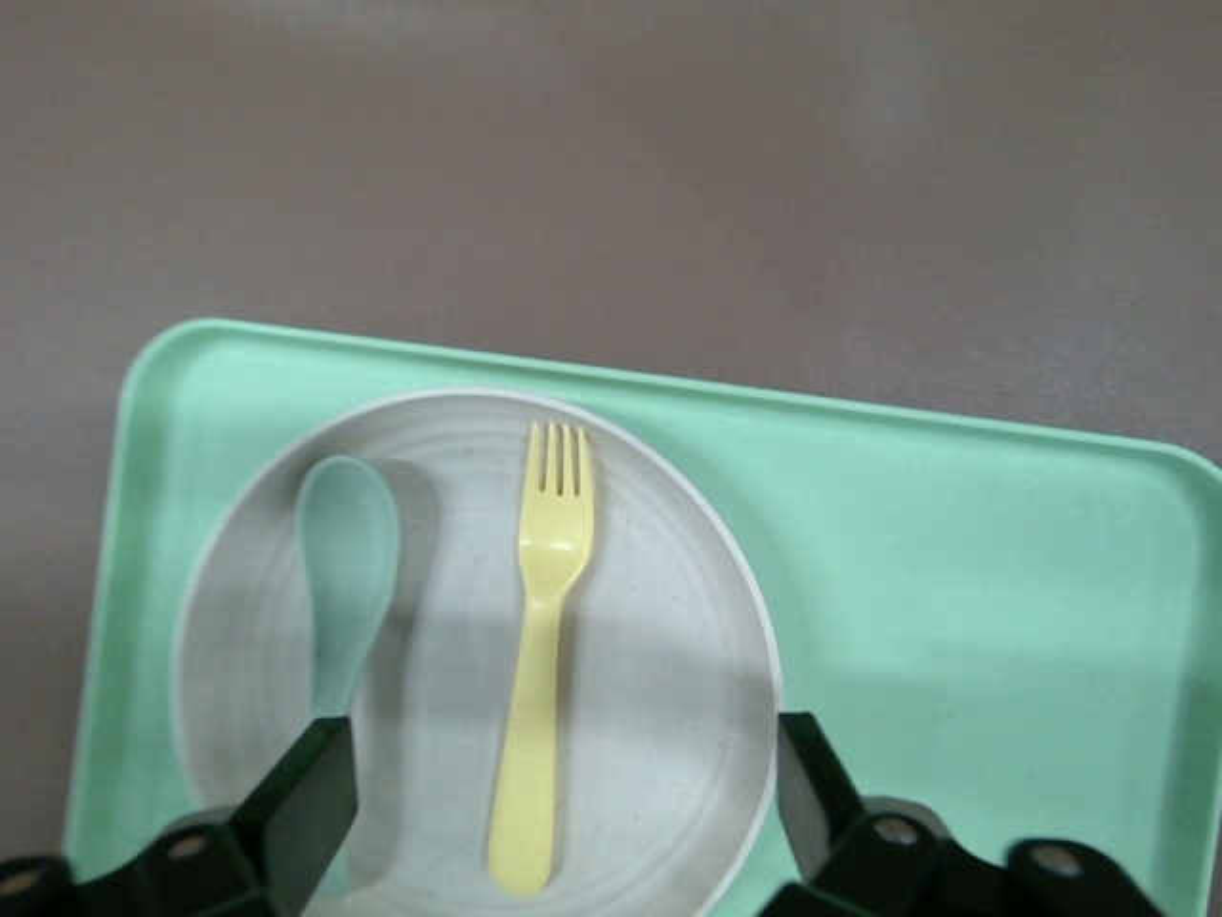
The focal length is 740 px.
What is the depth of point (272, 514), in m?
0.248
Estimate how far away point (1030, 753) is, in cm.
23.8
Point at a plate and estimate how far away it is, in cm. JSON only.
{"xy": [667, 612], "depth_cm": 24.9}
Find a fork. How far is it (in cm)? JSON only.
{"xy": [545, 652], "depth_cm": 24.5}
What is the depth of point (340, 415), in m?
0.240
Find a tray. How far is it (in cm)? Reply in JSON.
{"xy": [993, 574], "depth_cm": 24.0}
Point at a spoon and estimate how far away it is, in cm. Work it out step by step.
Position in the image: (348, 554)
Edge pixels: (343, 455), (360, 681)
Apparent size = sqrt((360 - 343)^2 + (681 - 455)^2) = 227 px
Real size: about 7.9 cm
Depth = focal length * real size / apparent size = 740 * 7.9 / 227 = 25.8 cm
